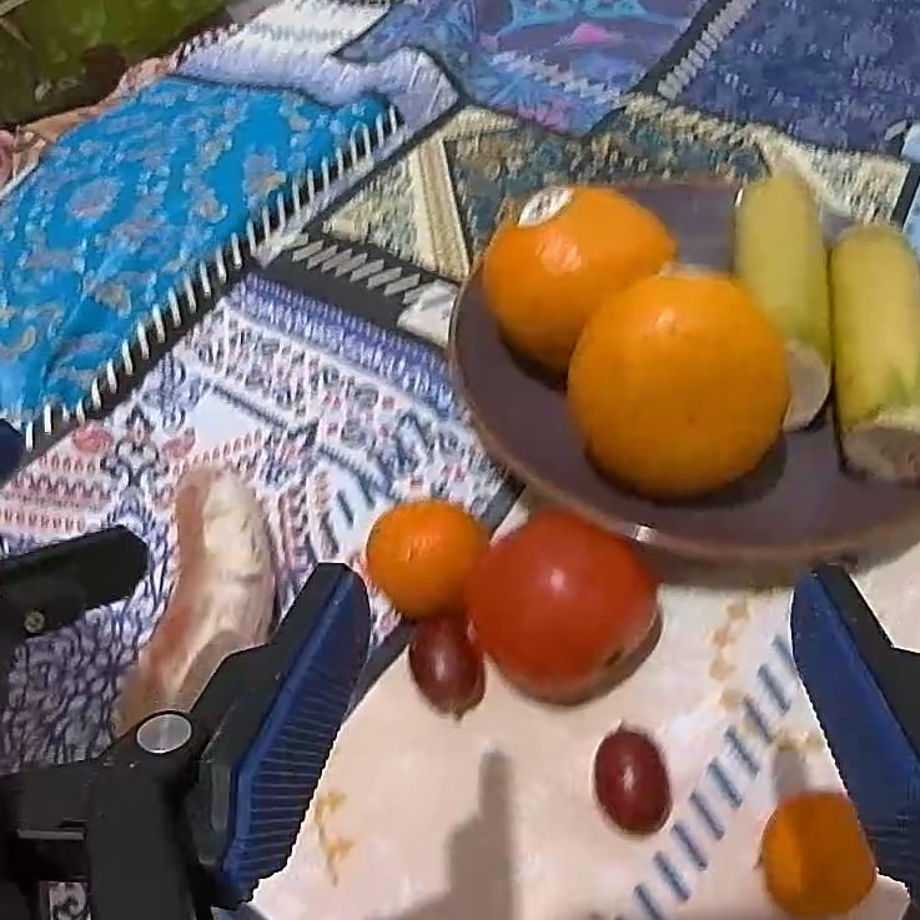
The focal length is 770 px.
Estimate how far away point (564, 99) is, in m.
0.407
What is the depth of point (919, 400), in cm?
21.2
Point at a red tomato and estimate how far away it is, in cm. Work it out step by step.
Pixel: (561, 607)
Endpoints: (492, 664), (633, 548)
Size in pixels = √((633 - 492)² + (664 - 548)²) = 183 px
Actual size ≈ 4.8 cm
Distance from the camera = focal length × actual size / size in pixels = 770 × 4.8 / 183 = 20.2 cm
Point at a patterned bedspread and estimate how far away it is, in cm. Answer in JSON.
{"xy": [124, 239], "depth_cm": 32.7}
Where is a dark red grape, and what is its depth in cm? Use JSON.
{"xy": [632, 779], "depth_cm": 17.4}
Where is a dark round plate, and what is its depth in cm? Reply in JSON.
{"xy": [848, 512], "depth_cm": 21.7}
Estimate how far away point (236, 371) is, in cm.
29.5
